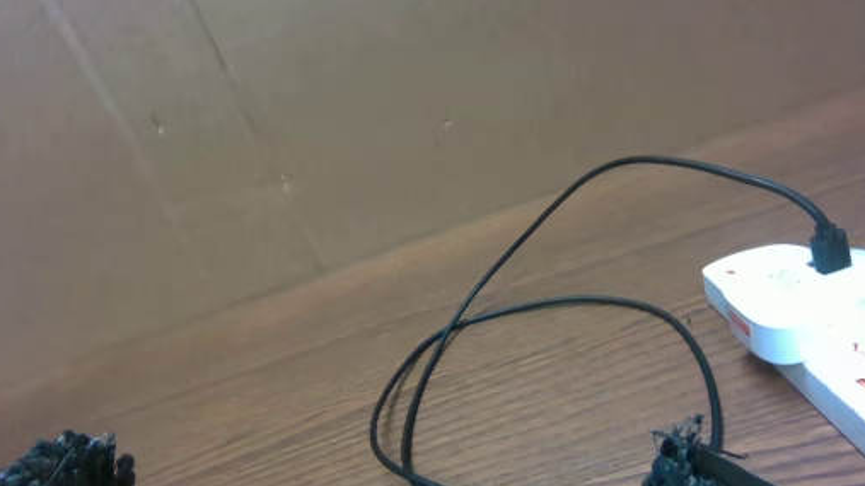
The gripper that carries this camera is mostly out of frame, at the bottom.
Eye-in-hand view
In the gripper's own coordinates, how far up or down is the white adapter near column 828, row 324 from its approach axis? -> The gripper should go 6.2 cm down.
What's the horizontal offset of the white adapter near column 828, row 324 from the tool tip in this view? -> Something like 20.5 cm right.
